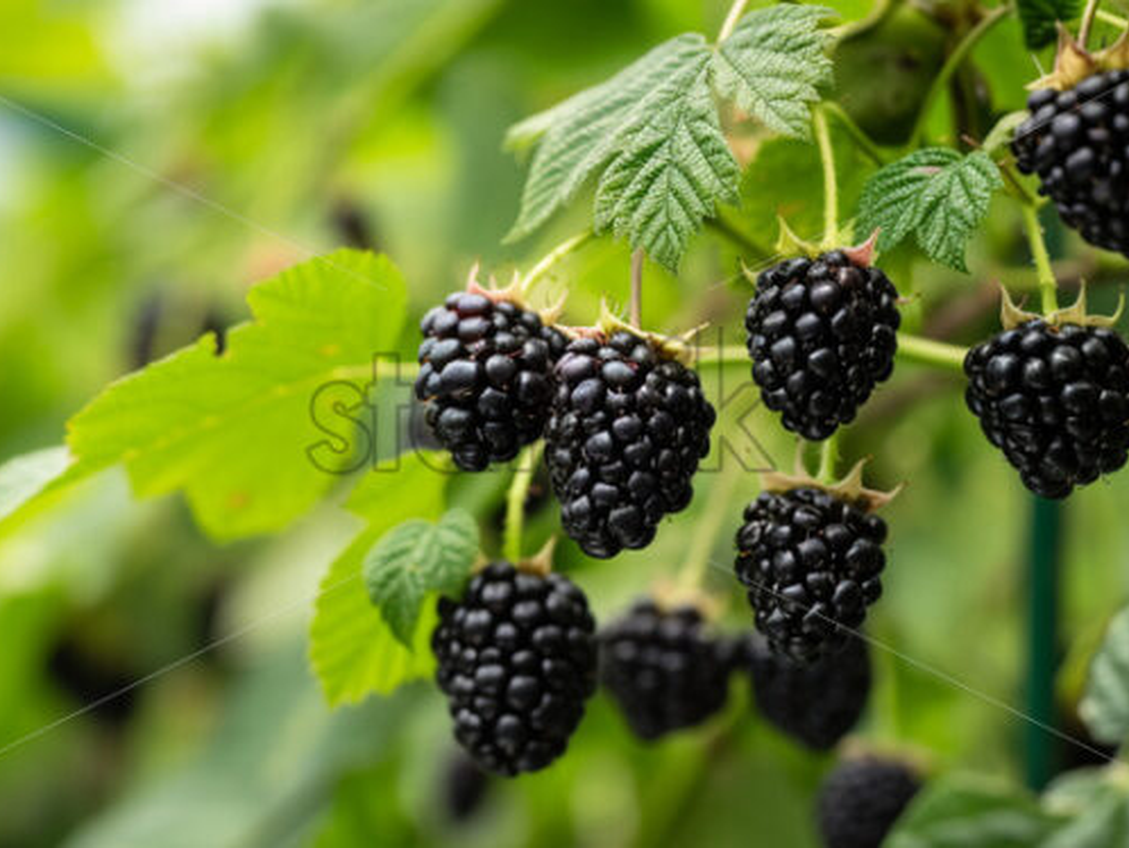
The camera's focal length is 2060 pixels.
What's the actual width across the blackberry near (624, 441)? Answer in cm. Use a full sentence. To grasp the blackberry near (624, 441), the gripper must open about 1.9 cm.
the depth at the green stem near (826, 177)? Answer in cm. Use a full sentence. The camera is separated from the green stem near (826, 177) by 25.3 cm.
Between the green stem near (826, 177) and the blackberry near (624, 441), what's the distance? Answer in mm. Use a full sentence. Measured point to point, the green stem near (826, 177) and the blackberry near (624, 441) are 46 mm apart.
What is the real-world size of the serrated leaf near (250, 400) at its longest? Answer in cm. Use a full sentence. A ruler laid along the serrated leaf near (250, 400) would read about 6.1 cm.
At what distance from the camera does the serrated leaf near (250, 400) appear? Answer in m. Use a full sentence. Looking through the camera, the serrated leaf near (250, 400) is about 0.289 m away.
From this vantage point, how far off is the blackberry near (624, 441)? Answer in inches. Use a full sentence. From where the picture was taken, the blackberry near (624, 441) is about 9.2 in away.
